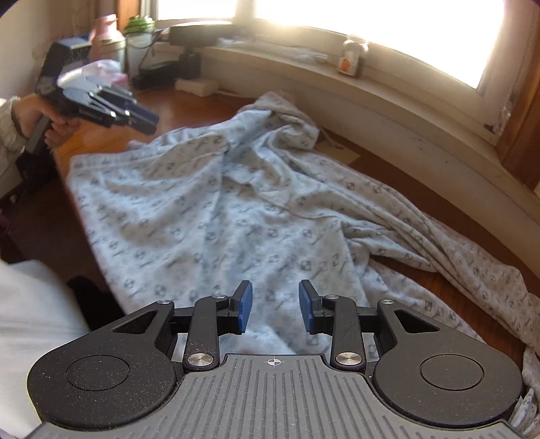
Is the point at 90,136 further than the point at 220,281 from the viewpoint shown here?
Yes

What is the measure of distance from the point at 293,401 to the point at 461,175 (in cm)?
43.1

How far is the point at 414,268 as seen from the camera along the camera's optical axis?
25.3 cm

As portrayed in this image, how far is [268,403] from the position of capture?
0.158 feet

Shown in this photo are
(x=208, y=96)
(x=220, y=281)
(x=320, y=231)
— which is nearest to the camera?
(x=220, y=281)

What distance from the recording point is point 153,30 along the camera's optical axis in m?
0.523

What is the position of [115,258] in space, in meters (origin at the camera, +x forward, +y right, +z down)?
(0.215, -0.158, 0.028)

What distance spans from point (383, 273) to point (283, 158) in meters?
0.192

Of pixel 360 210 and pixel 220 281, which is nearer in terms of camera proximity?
pixel 220 281

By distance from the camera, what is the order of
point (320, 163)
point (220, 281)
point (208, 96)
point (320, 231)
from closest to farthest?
point (220, 281)
point (320, 231)
point (320, 163)
point (208, 96)

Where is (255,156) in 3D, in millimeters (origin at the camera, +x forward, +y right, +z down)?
(301, -24, -89)

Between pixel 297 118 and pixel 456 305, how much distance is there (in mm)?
342

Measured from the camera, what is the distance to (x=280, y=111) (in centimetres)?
36.5

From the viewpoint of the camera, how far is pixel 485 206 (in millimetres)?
320

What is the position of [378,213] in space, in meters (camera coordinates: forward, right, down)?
(0.272, 0.117, -0.018)

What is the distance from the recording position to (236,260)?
8.61 inches

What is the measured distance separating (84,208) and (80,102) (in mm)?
139

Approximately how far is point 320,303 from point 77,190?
0.308 meters

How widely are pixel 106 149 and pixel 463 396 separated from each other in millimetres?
491

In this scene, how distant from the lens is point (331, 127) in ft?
1.472

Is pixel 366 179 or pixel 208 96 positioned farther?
pixel 208 96

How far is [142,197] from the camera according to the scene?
10.62 inches

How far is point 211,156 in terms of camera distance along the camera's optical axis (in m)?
0.278
